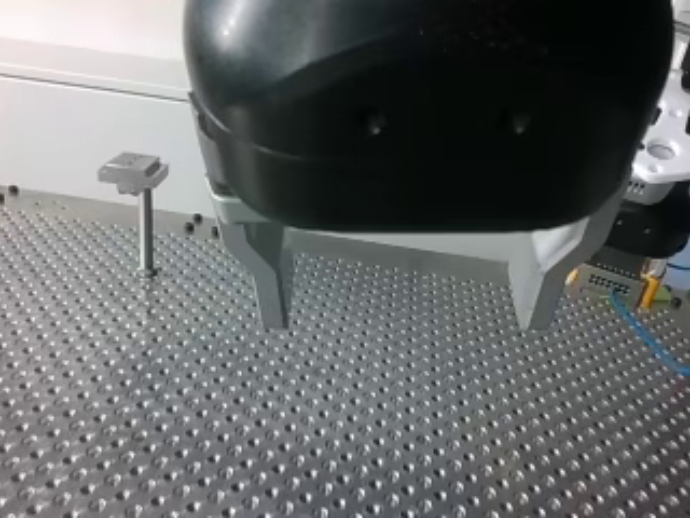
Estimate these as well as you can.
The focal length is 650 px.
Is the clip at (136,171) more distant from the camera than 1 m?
no
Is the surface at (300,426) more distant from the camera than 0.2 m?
yes
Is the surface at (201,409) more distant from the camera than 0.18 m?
yes
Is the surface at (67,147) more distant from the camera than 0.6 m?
yes
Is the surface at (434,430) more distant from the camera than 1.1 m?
no
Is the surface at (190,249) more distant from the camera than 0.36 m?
yes
